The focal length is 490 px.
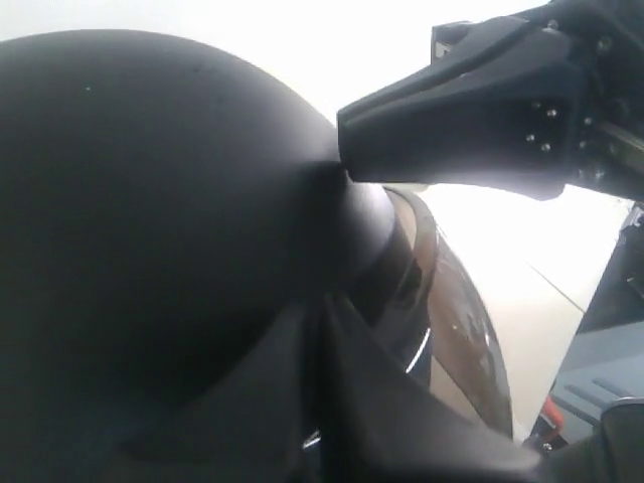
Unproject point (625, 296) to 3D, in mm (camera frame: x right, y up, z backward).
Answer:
(784, -199, -1284)

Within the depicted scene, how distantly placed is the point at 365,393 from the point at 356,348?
1.6cm

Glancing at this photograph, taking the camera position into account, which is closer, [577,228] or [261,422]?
[261,422]

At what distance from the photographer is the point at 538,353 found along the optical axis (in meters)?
0.704

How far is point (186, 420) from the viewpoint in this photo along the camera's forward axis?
0.063 metres

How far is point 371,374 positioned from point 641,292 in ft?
4.660

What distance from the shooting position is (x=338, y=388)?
0.263ft

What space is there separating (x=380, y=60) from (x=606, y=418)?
75.8 centimetres

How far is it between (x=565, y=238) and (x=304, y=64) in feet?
1.849

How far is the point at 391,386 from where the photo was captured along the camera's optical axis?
7.6cm

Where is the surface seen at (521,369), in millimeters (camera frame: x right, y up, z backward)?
(272, -203, -673)

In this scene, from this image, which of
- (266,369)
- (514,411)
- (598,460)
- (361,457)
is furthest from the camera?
(514,411)

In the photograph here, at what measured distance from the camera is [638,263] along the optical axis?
1253mm

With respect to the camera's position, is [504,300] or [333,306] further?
[504,300]

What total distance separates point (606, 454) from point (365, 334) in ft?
1.609

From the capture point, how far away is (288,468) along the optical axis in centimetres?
5.0

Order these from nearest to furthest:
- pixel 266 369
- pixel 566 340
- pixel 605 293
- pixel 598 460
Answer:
pixel 266 369
pixel 598 460
pixel 566 340
pixel 605 293

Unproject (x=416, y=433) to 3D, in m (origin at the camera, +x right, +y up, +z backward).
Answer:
(0.012, -0.026, -0.061)

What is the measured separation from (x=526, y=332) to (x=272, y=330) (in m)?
0.712

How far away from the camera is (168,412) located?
11.2 centimetres

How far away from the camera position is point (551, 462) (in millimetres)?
537

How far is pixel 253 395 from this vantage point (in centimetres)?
7.1

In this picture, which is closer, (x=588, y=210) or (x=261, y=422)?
(x=261, y=422)
